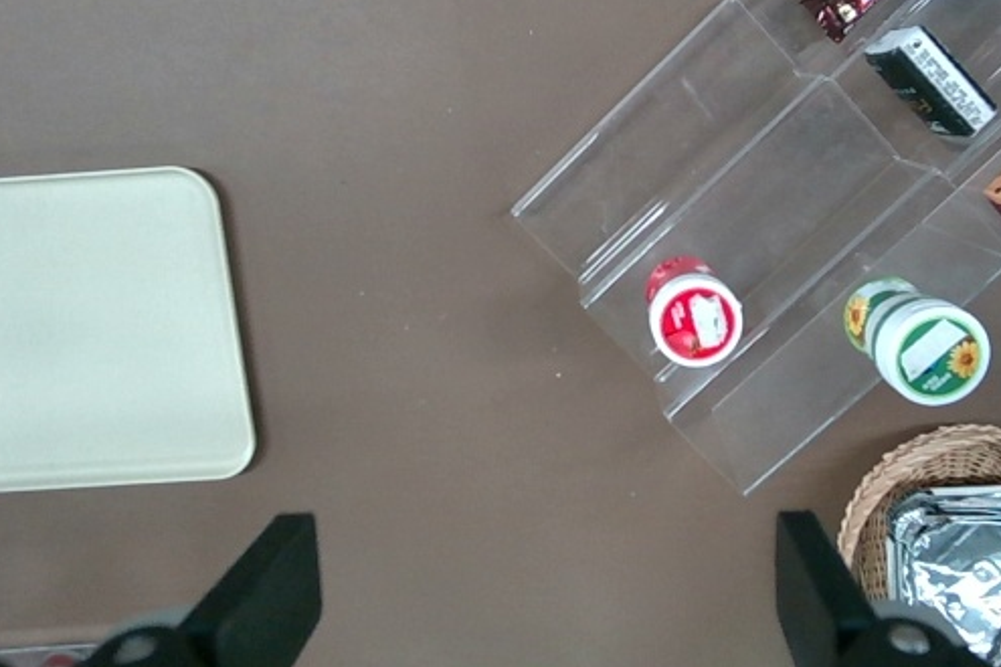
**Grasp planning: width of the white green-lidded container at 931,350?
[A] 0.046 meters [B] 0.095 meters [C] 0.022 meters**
[A]

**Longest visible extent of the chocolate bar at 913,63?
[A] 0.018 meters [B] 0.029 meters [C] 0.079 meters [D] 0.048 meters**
[C]

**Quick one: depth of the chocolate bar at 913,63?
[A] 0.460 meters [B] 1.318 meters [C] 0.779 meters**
[A]

